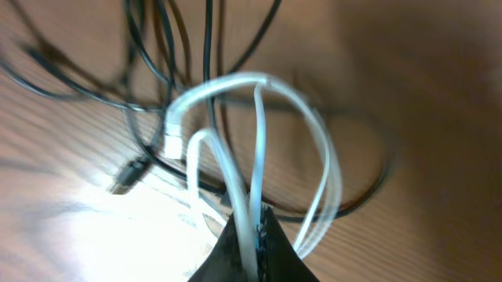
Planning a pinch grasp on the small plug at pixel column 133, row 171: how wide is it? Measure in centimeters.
1.5 centimetres
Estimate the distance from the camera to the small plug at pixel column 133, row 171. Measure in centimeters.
19.1 centimetres
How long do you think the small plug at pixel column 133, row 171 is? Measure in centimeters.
3.8 centimetres
